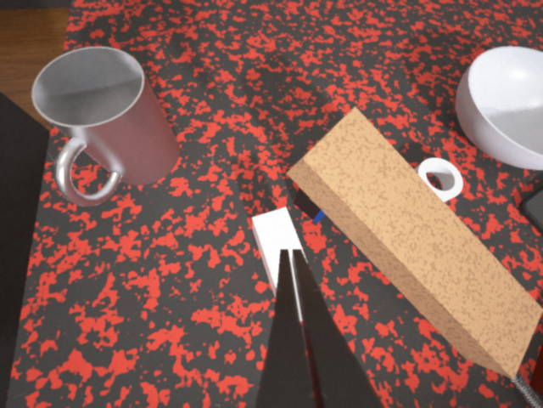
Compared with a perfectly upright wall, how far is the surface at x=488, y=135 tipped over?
approx. 8°
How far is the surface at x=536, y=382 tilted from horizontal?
approx. 90°
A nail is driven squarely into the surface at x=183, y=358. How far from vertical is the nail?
approx. 0°
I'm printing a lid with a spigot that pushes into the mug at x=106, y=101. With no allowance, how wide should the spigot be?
approx. 0.07 m
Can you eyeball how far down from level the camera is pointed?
approx. 69°
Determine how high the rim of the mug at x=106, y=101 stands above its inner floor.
approx. 0.09 m
